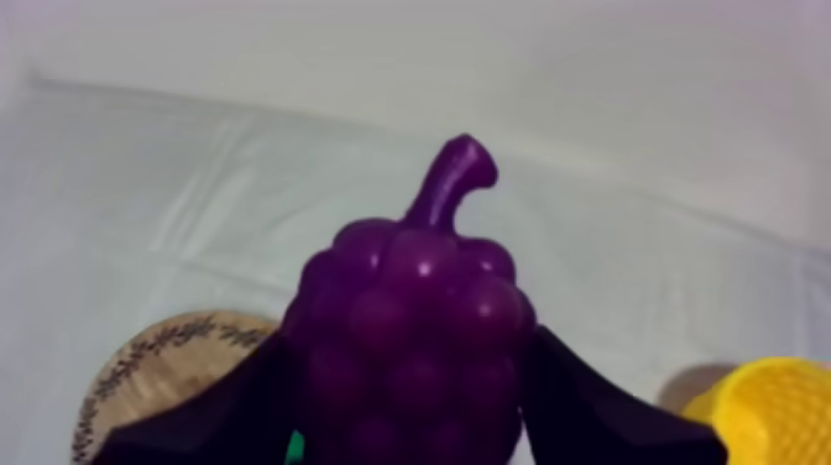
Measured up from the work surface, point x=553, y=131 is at 0.043 metres.
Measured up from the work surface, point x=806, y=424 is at 0.048 metres.
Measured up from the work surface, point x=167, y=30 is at 0.099 metres.
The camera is 0.427 metres above the work surface.
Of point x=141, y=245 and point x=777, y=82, point x=141, y=245 is lower.
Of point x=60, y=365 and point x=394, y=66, point x=60, y=365 is lower.
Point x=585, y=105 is 0.087 metres above the work surface.
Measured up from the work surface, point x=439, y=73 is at 0.085 metres.
